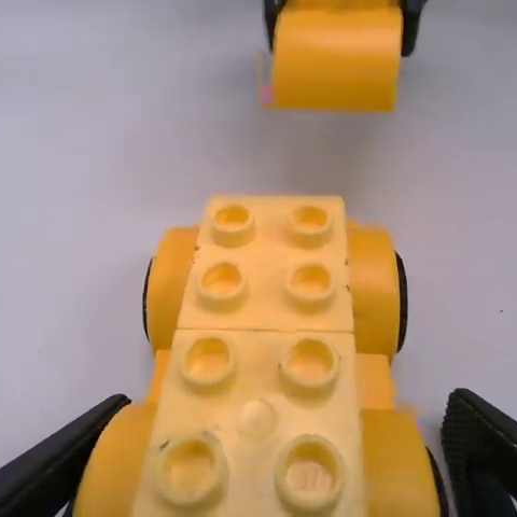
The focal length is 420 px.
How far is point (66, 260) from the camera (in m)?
0.139
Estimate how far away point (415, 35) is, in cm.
11.8
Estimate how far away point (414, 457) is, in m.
0.066
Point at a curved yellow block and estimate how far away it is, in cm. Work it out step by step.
Position in the image: (337, 56)
Edges: (275, 56), (400, 60)
Apparent span = √((400 - 275)² + (60 - 56)²) = 125 px
Real span ≈ 3.2 cm
Distance from the camera = focal length × real span / apparent span = 420 × 3.2 / 125 = 10.8 cm
